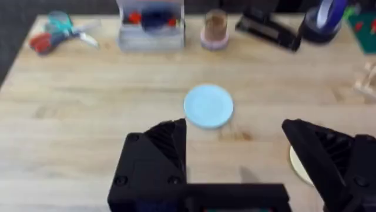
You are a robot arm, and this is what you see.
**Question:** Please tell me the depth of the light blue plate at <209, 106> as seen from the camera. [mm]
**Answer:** 504 mm.

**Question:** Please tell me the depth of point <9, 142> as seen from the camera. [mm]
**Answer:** 480 mm.

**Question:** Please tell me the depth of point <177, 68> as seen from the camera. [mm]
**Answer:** 569 mm.

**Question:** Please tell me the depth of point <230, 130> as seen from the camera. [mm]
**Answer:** 478 mm.

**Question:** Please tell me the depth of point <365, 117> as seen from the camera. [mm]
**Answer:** 483 mm.

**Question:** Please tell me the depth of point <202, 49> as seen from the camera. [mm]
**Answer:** 599 mm.

